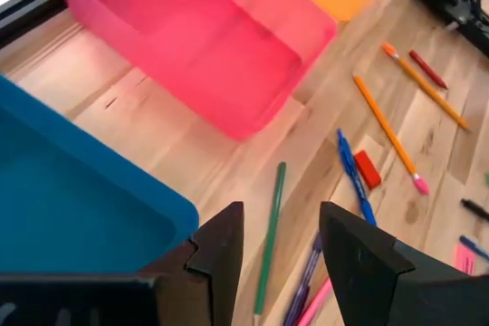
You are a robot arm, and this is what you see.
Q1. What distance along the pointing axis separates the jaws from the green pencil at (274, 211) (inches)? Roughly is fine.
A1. approximately 7 inches

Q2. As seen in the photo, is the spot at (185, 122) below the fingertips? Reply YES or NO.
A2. NO

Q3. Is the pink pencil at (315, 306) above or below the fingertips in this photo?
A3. below

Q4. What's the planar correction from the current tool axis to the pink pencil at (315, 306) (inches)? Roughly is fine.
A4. right by 2 inches / down by 7 inches

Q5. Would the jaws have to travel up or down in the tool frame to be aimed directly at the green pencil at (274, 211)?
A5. down

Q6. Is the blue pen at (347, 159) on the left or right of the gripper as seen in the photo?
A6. right

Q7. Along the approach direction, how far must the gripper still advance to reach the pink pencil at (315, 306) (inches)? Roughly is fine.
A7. approximately 5 inches

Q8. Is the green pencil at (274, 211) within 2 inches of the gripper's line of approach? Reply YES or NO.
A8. NO

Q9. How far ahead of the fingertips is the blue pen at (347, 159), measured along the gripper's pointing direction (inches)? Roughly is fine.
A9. approximately 10 inches

